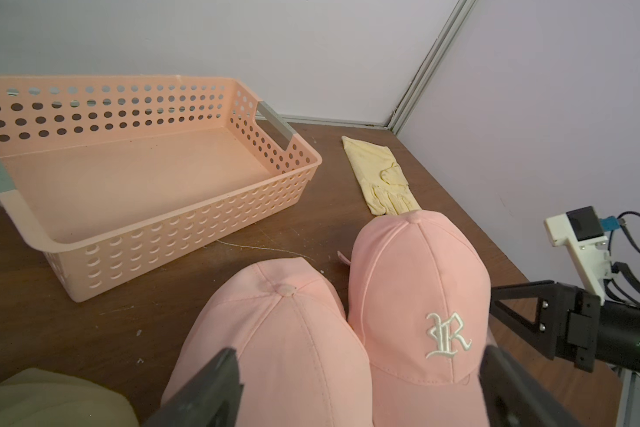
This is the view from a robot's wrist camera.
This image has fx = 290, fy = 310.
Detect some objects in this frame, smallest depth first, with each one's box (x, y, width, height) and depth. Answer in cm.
1. pink baseball cap: [161, 258, 211, 169]; 18.9 cm
2. pink baseball cap: [348, 210, 142, 217]; 25.0 cm
3. beige fabric item: [342, 136, 79, 79]; 58.0 cm

